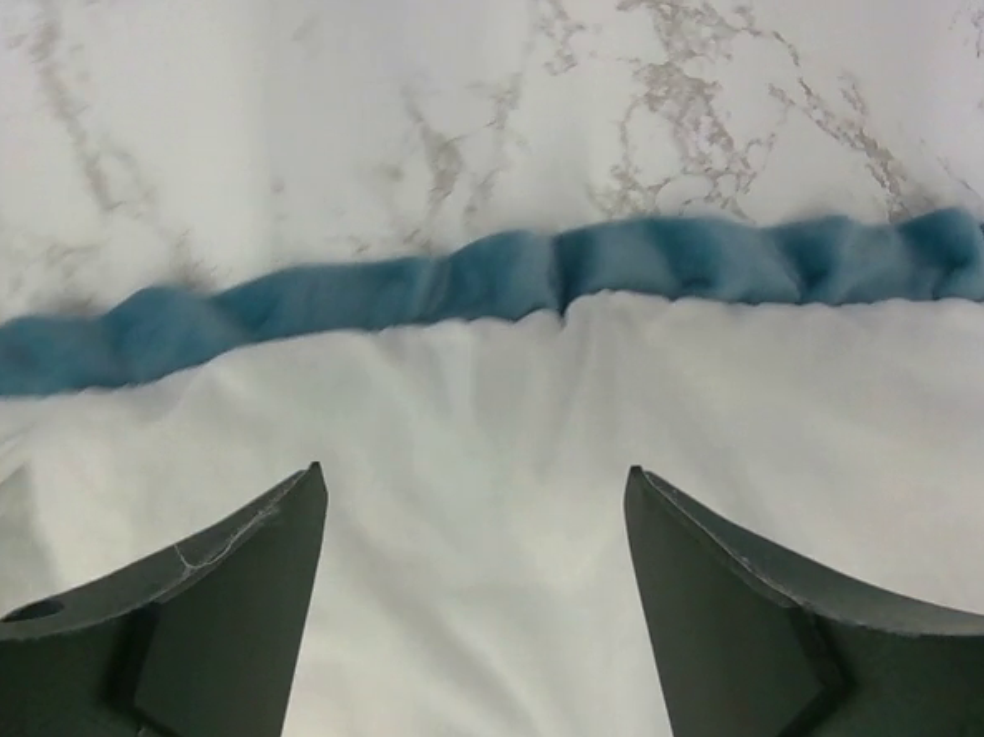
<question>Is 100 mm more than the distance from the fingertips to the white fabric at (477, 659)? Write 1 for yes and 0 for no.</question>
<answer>0</answer>
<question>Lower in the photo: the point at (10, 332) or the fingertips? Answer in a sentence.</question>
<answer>The fingertips are lower in the photo.</answer>
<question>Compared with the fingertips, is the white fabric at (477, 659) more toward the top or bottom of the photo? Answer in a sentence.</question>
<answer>The white fabric at (477, 659) is nearer the bottom of the photo than the fingertips.</answer>
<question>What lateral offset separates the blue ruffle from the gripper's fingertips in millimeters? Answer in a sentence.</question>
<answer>I'd say 182 mm to the right.</answer>
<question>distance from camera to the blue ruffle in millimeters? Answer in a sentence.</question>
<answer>It's about 250 mm away.</answer>
